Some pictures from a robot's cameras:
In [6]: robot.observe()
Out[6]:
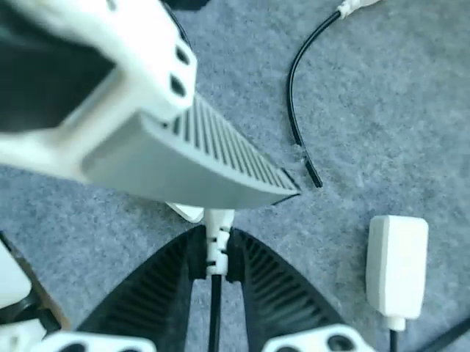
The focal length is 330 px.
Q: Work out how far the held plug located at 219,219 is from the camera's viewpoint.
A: ~12.8 centimeters
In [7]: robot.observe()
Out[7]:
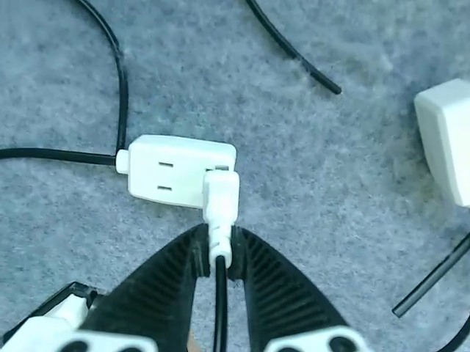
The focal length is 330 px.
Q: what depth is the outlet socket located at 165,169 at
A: ~15.2 centimeters
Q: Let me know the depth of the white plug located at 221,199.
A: ~13.0 centimeters
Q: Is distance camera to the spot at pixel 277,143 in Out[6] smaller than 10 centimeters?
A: No
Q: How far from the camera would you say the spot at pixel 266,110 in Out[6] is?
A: ~20.7 centimeters
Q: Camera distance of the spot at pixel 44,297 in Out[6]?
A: ~18.2 centimeters
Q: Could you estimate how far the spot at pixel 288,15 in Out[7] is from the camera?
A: ~14.3 centimeters
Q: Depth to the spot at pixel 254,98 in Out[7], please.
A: ~15.6 centimeters
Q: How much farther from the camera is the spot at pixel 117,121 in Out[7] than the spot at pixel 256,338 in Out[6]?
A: 8.4 centimeters
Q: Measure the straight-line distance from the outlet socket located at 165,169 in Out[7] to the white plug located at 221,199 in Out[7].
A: ~3.7 centimeters
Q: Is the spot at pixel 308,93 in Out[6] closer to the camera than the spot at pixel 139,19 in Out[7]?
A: No
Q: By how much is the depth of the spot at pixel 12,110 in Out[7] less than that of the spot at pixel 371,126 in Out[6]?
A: 3.7 centimeters
